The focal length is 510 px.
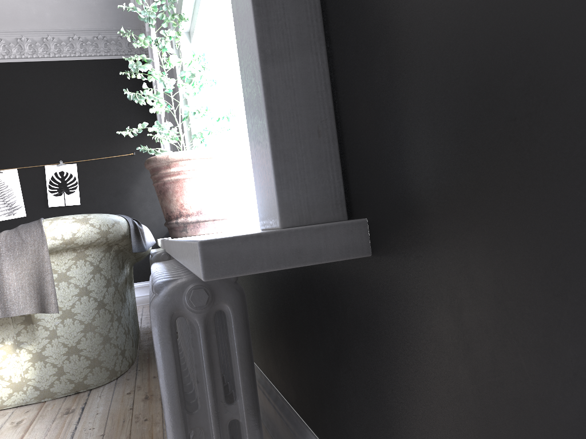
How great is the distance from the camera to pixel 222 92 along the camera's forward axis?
2.60m

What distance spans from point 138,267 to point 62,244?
4.28m

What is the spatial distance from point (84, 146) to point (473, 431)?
23.9 feet

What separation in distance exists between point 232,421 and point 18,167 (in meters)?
6.48

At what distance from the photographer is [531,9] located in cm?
47

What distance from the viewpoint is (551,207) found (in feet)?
1.58

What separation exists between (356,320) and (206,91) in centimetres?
180

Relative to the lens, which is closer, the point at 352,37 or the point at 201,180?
the point at 352,37

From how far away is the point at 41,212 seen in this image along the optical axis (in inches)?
272

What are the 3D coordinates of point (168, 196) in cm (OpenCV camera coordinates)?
(-51, -14, 207)

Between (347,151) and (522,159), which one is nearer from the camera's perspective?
(522,159)

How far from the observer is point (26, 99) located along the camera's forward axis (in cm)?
687

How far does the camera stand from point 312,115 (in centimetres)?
95

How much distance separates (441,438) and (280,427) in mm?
1102

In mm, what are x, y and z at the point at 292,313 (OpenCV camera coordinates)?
(-3, 245, 1481)

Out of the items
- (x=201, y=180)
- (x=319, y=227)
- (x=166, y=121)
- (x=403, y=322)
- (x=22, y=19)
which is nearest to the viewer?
(x=403, y=322)

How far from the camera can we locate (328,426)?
4.19 feet

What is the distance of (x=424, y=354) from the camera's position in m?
0.75

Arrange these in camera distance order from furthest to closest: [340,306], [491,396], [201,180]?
[201,180]
[340,306]
[491,396]

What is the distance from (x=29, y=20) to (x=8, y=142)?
161 cm

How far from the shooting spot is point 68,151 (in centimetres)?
701

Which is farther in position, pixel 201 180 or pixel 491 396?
pixel 201 180

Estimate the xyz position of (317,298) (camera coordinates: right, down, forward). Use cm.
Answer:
(6, 17, 123)
